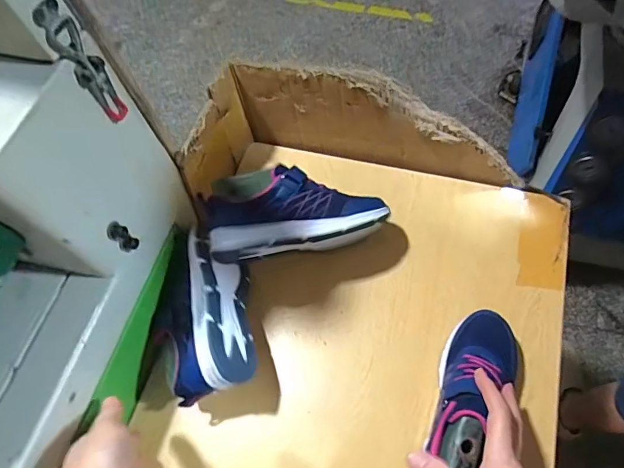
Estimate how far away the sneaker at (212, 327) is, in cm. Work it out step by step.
Edges: (193, 228), (210, 394)
True size across the line of sight ≈ 18.8 cm
Size in pixels = √((210 − 193)² + (394 − 228)²) = 167 px
Focal length ≈ 450 px
Distance = focal length × true size / size in pixels = 450 × 18.8 / 167 = 50.7 cm
